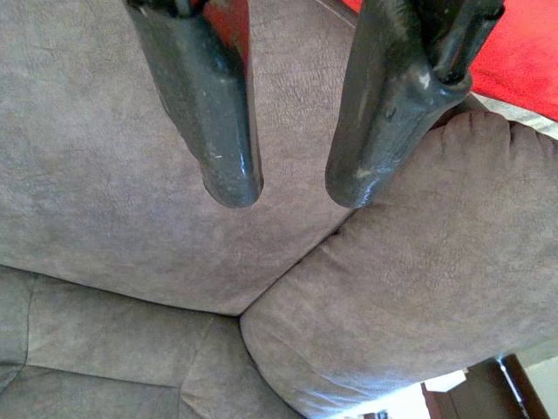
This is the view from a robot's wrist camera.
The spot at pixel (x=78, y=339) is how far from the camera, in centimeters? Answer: Approx. 51.2 centimeters.
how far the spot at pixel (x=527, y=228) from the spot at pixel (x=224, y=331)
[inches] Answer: Approx. 19.2 inches.
